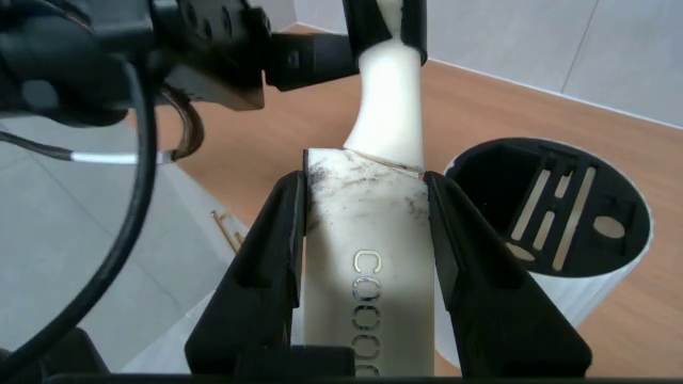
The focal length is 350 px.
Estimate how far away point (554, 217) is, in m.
0.26
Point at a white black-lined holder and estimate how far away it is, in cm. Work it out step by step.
Location: (562, 207)
Opposite edges: (505, 138), (622, 278)
Size in the image = √((622 - 505)² + (278 - 138)²) = 182 px
Real size ≈ 13.6 cm
Depth = focal length · real size / size in the image = 350 · 13.6 / 182 = 26.2 cm
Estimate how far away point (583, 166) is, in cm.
28.0
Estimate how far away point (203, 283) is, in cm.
128.0
